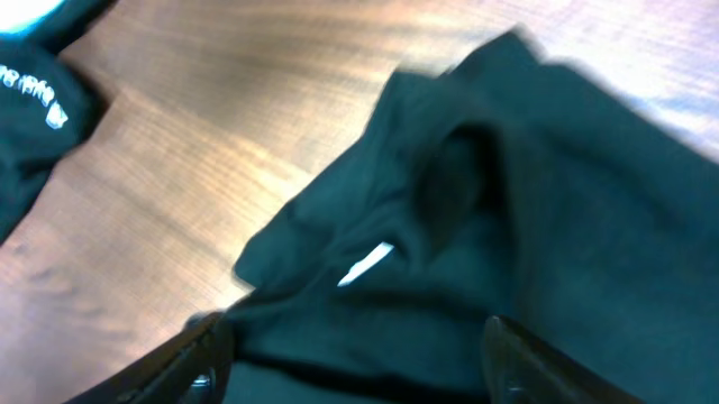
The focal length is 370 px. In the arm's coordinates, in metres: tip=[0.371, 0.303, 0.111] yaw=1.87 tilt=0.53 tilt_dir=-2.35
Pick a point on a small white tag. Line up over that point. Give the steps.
Small white tag: pixel (385, 247)
Spot straight below the gripper: (411, 270)
Offset right in the picture ≈ -0.015 m
Offset up in the picture ≈ 0.012 m
Picture right, in the arm's axes = (cos(yaw), sin(yaw)) = (cos(1.87), sin(1.87)) = (-0.295, 0.956)
Picture up, in the arm's axes = (-sin(yaw), cos(yaw)) = (-0.956, -0.295)
Move = offset right × picture right + offset up × picture up = -0.015 × (-0.295, 0.956) + 0.012 × (-0.956, -0.295) = (-0.007, -0.018) m
Target = tip + move = (0.371, 0.303) + (-0.007, -0.018) = (0.364, 0.285) m
Distance to move = √((-0.007)² + (-0.018)²) = 0.019 m
Lined up before the move (within 0.02 m)? 0.019 < 0.02, so yes
